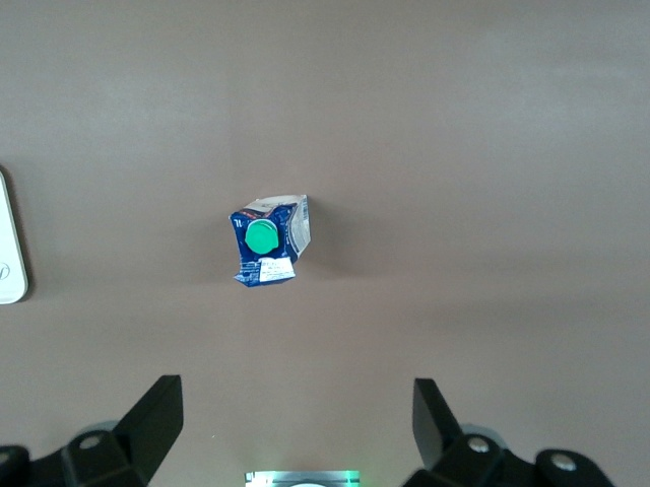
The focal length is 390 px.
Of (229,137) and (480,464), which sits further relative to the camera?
(229,137)

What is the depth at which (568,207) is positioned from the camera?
0.58 metres

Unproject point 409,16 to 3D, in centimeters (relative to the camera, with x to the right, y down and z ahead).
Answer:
(11.1, -31.0, 52.8)

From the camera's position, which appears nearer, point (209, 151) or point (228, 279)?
point (209, 151)

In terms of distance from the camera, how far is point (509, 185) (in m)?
0.57

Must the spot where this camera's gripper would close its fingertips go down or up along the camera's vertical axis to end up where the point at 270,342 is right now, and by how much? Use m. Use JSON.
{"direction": "down", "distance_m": 0.096}

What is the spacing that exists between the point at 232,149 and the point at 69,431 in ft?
1.83

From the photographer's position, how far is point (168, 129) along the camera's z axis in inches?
22.10

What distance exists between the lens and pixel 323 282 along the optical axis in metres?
0.61

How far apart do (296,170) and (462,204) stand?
9.84 inches

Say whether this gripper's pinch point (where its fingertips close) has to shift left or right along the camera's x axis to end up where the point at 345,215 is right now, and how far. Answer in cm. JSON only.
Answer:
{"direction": "right", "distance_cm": 3.8}

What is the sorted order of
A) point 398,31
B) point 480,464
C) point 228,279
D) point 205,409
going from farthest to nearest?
point 205,409 → point 228,279 → point 398,31 → point 480,464

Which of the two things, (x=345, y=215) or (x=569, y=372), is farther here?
(x=569, y=372)

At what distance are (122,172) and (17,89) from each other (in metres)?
0.18

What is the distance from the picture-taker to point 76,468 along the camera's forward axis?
9.7 cm

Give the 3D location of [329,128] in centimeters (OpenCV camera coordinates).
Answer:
(0.3, -16.6, 55.9)

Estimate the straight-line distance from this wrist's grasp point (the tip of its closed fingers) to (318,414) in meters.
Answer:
0.54

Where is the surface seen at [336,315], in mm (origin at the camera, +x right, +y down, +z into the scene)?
(14, 110, 617)

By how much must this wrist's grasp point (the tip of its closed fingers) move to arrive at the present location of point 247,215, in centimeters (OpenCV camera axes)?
(-7.2, -9.0, 24.2)

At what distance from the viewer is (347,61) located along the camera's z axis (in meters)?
0.54

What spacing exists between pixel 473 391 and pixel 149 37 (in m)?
0.72

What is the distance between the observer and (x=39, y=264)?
1.981 ft

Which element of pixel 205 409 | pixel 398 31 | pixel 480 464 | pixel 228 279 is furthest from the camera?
pixel 205 409

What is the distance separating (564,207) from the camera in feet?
1.90

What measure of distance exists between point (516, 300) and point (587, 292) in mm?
111

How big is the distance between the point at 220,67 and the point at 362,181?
0.25 metres

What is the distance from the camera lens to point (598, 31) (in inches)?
20.86
